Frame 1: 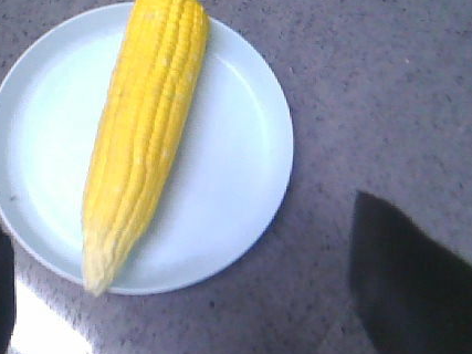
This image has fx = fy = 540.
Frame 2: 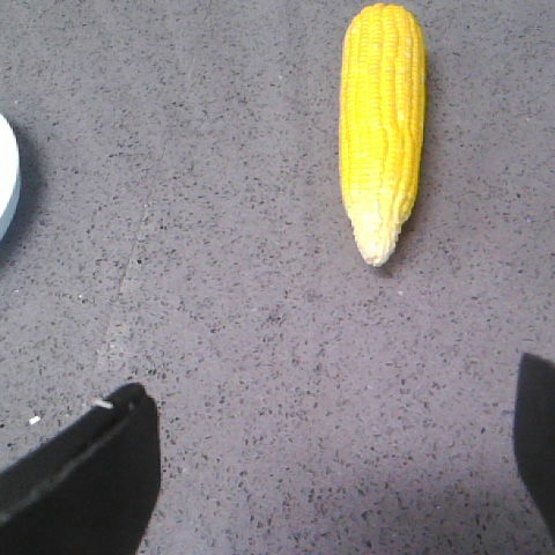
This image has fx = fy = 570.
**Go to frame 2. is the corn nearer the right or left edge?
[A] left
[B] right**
B

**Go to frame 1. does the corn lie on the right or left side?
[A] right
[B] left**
B

